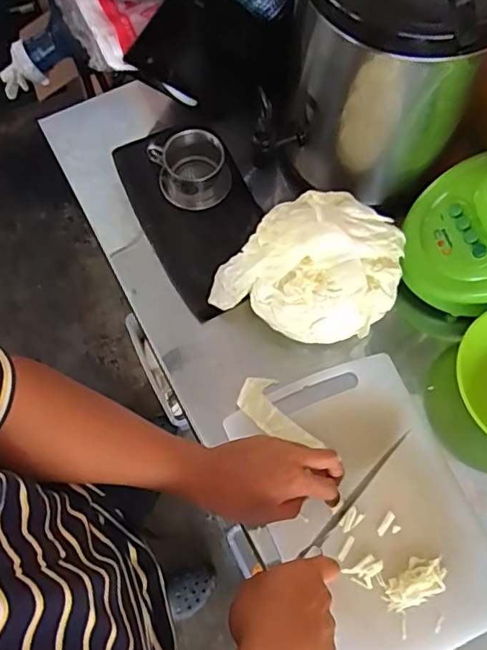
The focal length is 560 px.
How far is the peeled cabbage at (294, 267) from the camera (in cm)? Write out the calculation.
Edge pixels: (214, 277), (401, 277)
True size: about 21.0 cm
Size in pixels = 401 - 214 = 187 px
Depth = focal length * true size / size in pixels = 560 * 21.0 / 187 = 62.9 cm
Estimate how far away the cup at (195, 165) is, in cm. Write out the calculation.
Edge pixels: (179, 130), (207, 210)
True size: about 10.6 cm
Size in pixels = sqrt((207 - 179)^2 + (210 - 130)^2) = 85 px
Depth = focal length * true size / size in pixels = 560 * 10.6 / 85 = 69.8 cm
